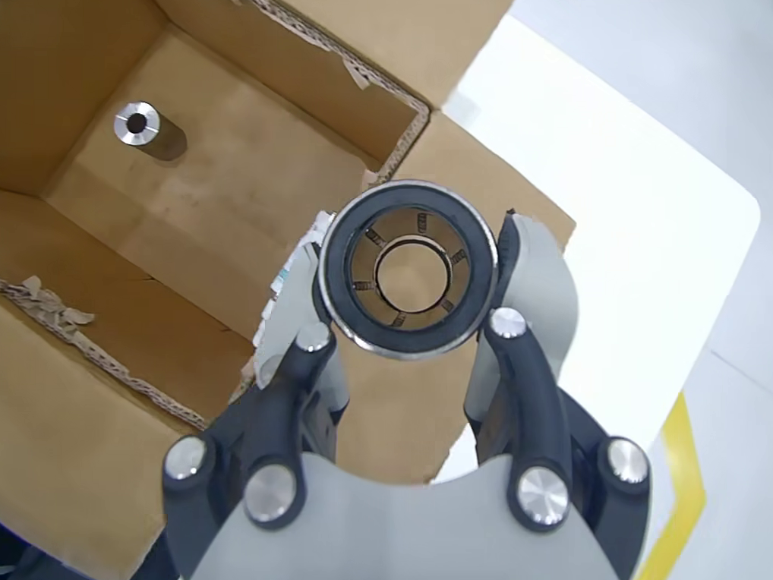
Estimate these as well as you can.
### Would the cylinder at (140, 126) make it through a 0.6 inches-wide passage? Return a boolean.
false

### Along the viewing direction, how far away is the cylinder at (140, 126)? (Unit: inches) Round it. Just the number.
12

